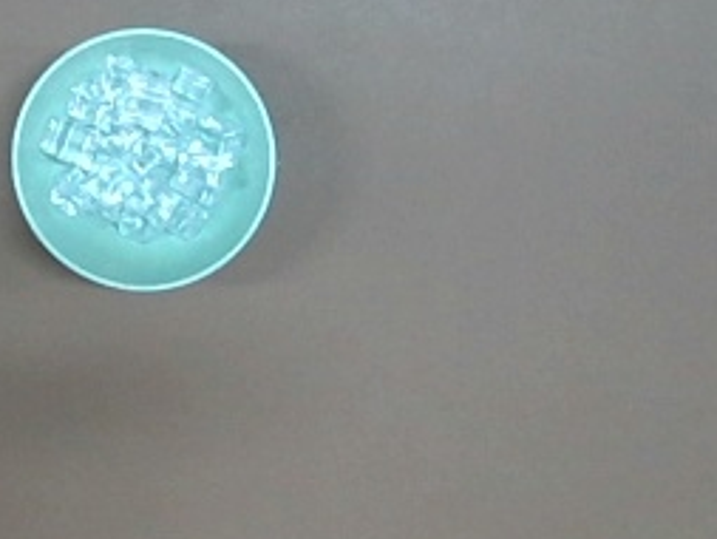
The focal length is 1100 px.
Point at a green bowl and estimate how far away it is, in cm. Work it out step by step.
Position in the image: (137, 265)
Edge pixels: (12, 160), (276, 160)
Span in pixels = 276 - 12 = 264 px
Physical span: about 13.7 cm
Distance from the camera = focal length * physical span / span in pixels = 1100 * 13.7 / 264 = 57.1 cm
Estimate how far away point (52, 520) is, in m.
0.638
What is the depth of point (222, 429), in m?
0.637
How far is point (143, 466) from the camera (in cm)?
63.7
